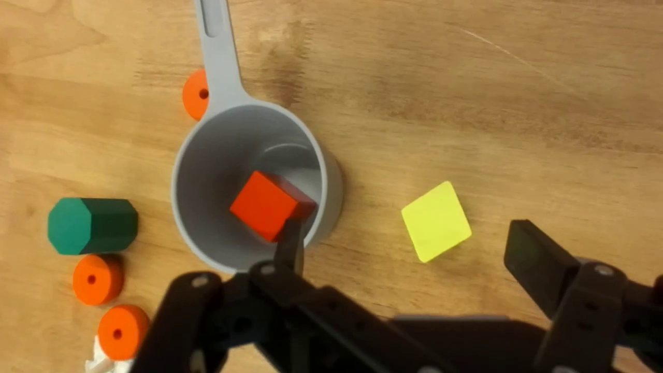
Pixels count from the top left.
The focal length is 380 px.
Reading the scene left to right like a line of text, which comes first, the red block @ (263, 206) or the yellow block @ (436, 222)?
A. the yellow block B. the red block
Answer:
B
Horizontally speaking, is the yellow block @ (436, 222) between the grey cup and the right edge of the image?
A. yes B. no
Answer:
A
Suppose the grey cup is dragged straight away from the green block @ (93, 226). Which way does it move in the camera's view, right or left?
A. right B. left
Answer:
A
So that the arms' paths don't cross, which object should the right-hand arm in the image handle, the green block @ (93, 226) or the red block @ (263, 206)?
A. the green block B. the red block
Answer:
B
